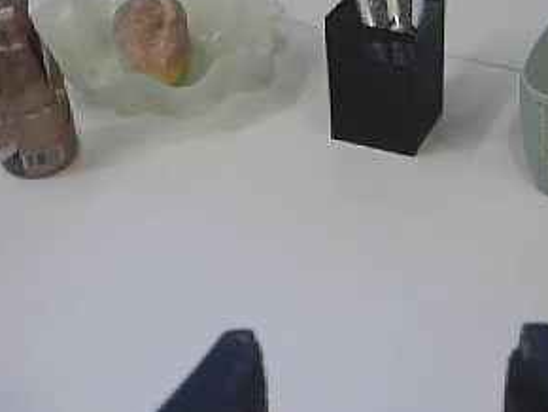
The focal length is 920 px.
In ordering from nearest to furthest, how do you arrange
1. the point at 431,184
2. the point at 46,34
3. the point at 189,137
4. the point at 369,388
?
the point at 369,388, the point at 431,184, the point at 189,137, the point at 46,34

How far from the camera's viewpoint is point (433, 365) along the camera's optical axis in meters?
0.544

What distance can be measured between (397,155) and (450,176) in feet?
0.158

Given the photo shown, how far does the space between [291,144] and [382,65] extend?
10.5 centimetres

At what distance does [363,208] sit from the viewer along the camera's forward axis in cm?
66.3

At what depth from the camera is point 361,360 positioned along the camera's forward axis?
55.3cm

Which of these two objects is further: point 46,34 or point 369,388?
point 46,34

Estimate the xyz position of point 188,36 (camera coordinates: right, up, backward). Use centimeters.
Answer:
(-7.3, 14.6, -80.7)

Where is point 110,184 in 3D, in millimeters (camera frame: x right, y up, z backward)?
(-120, 17, -714)

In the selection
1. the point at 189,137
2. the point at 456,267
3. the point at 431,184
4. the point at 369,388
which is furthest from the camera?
the point at 189,137

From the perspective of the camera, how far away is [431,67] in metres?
0.696

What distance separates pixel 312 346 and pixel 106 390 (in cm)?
12.0

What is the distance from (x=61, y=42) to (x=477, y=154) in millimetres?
375

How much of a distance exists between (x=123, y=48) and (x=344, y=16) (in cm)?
20.2

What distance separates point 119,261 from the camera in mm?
643

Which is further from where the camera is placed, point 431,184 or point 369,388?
point 431,184

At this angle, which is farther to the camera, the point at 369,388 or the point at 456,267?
the point at 456,267

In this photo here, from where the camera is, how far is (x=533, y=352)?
0.107 metres

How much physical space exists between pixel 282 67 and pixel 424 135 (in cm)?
16.9

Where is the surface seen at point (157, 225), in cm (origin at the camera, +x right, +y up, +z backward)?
(-8.1, -1.4, -67.0)

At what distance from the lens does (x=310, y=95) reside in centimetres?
78.8

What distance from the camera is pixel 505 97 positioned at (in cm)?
76.3

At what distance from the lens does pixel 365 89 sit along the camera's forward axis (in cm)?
69.3
